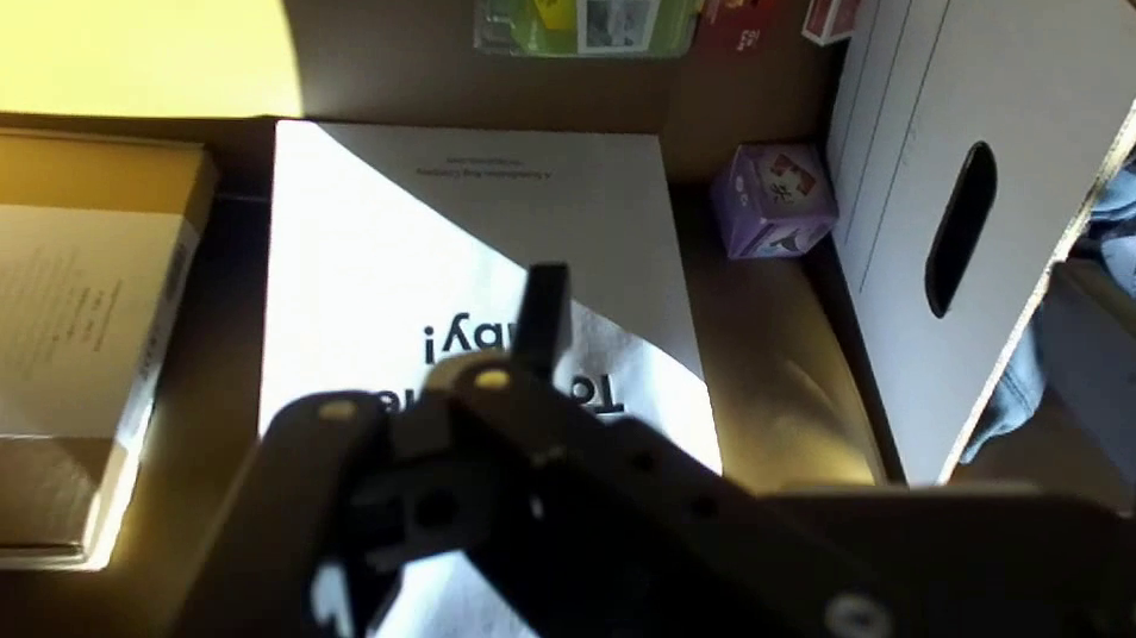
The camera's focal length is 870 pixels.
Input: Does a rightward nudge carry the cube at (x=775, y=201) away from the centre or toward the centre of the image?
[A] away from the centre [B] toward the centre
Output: A
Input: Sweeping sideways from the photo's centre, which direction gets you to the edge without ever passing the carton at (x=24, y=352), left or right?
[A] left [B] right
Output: B
